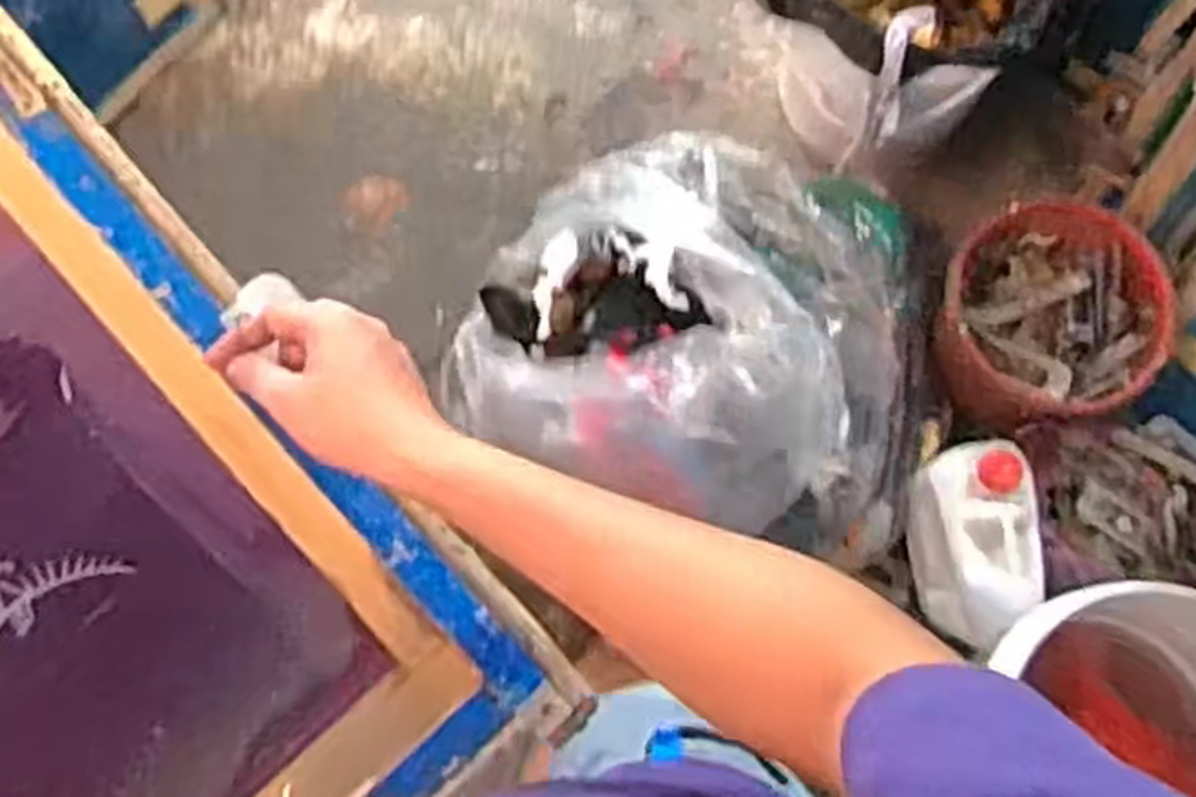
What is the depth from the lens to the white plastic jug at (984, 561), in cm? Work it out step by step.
Edge pixels: (960, 444), (984, 658)
Actual span parallel to the image plane ≈ 23.9 cm
Span in the image = √((984 − 960)² + (658 − 444)²) = 215 px
Focal length ≈ 1190 px
Depth = focal length × actual span / span in the image = 1190 × 23.9 / 215 = 132.3 cm
